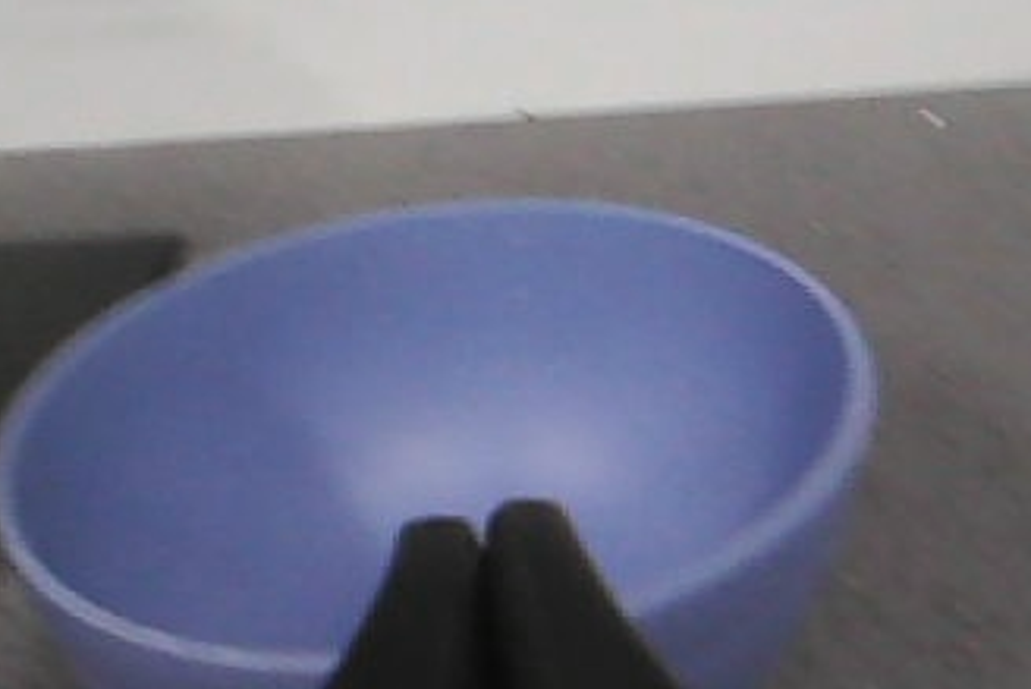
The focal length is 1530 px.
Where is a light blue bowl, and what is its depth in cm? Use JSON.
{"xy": [209, 473], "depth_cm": 33.2}
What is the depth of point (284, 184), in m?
0.55
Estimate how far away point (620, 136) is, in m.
0.56
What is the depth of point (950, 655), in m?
0.30
